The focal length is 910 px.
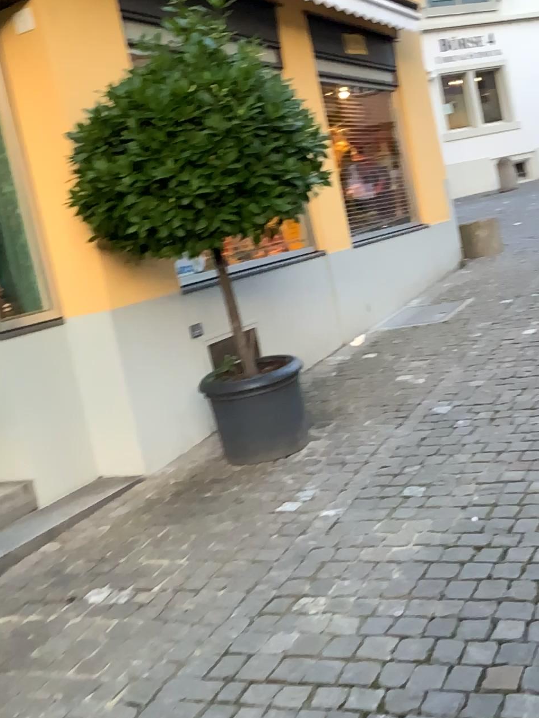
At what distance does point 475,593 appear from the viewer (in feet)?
9.37

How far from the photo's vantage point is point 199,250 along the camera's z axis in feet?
14.5

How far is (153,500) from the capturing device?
4.48 m

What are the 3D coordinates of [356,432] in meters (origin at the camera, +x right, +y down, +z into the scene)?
(0.46, 0.39, 4.81)

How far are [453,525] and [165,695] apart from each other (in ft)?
4.05

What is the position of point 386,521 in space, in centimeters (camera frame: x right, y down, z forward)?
(46, 64, 359)

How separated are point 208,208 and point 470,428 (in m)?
1.66

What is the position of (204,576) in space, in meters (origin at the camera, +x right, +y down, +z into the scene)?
(-0.24, 0.81, 3.49)

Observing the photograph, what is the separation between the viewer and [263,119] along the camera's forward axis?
4.24m

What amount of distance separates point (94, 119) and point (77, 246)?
2.36 feet

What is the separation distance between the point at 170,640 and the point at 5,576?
111 centimetres

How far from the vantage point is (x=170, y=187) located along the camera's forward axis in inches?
160

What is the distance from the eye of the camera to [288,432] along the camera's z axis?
187 inches

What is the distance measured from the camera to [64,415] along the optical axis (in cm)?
479

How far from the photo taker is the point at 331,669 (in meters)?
2.64

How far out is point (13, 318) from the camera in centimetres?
476
